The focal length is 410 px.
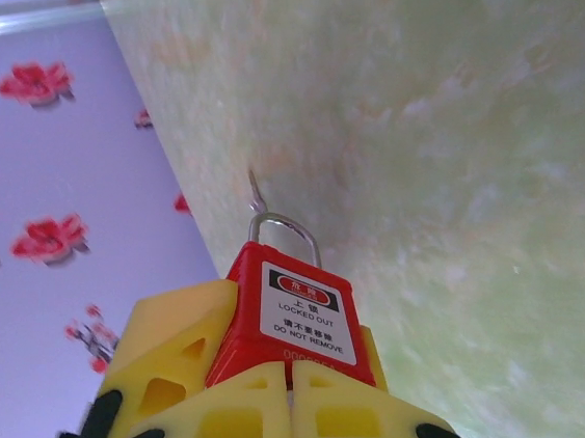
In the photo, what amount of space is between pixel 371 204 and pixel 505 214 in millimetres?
89

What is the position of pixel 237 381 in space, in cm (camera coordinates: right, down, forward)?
(-1.1, 3.2, 7.9)

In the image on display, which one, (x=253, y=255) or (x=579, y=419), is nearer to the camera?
(x=253, y=255)

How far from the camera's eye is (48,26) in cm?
71.3

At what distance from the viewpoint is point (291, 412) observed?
68 millimetres

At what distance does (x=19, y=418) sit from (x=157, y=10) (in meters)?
0.644

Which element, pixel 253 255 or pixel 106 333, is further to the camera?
pixel 106 333

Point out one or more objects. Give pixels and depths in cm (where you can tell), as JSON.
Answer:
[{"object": "label", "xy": [306, 311], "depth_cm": 10.6}, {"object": "shackle", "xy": [285, 220]}]

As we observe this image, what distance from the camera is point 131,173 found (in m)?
0.741

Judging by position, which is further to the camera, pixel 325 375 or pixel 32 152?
pixel 32 152

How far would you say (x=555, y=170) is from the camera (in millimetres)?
153

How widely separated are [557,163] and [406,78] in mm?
77

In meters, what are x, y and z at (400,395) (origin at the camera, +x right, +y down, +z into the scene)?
(0.084, 0.138, 0.314)

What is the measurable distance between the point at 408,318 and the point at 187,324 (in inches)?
7.91

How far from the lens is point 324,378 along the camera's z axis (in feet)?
0.265

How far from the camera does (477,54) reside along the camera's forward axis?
16.1 centimetres

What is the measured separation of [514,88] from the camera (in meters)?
0.153

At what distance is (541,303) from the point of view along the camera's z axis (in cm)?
17.8
